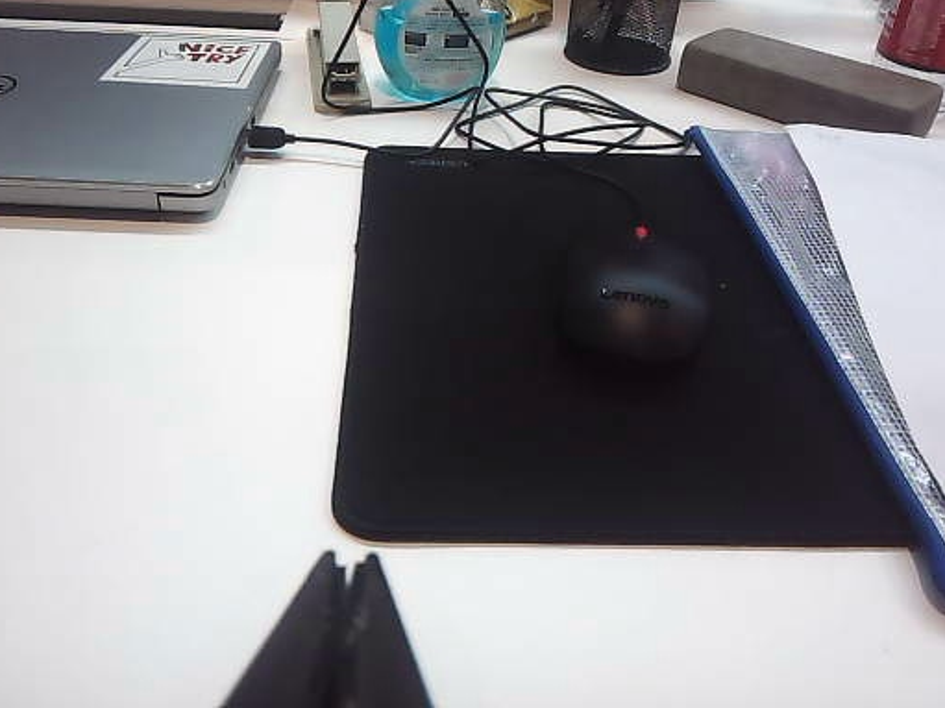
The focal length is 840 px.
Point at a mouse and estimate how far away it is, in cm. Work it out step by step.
Pixel: (635, 292)
Edge pixels: (559, 295), (709, 295)
Size in pixels = 709 − 559 = 150 px
Physical size ≈ 6.0 cm
Depth = focal length × physical size / size in pixels = 840 × 6.0 / 150 = 33.6 cm
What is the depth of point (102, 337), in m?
0.35
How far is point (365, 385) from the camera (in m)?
0.33
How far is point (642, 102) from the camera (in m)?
0.60
